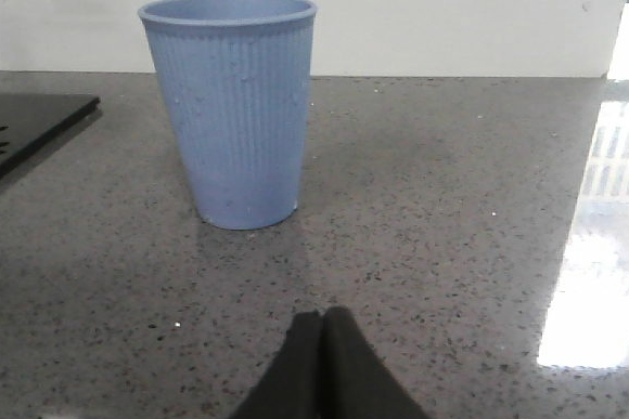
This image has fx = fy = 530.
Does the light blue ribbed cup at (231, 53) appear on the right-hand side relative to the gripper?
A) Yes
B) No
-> B
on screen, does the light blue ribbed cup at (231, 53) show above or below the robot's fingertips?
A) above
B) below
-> A
